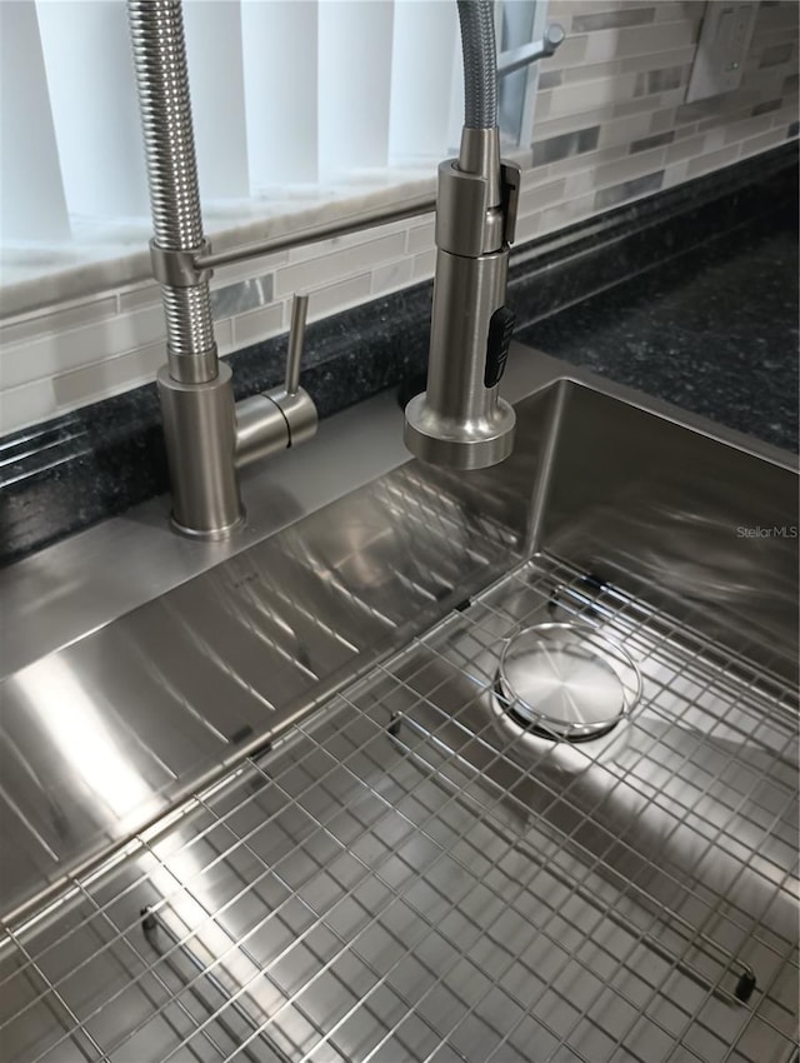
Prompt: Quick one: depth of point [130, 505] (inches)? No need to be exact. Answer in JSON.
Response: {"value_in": 40}

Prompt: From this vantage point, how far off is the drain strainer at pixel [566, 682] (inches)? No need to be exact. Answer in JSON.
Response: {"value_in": 44}

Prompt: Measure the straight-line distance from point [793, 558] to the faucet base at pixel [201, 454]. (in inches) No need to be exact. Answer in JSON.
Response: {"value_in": 18}

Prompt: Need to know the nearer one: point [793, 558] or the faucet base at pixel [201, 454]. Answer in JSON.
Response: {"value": "faucet base at pixel [201, 454]"}

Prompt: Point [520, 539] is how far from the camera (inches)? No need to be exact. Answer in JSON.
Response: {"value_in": 47}

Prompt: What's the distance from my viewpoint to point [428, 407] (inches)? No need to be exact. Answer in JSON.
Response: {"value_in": 33}

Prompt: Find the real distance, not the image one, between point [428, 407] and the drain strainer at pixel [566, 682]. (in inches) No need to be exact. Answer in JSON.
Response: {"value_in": 14}

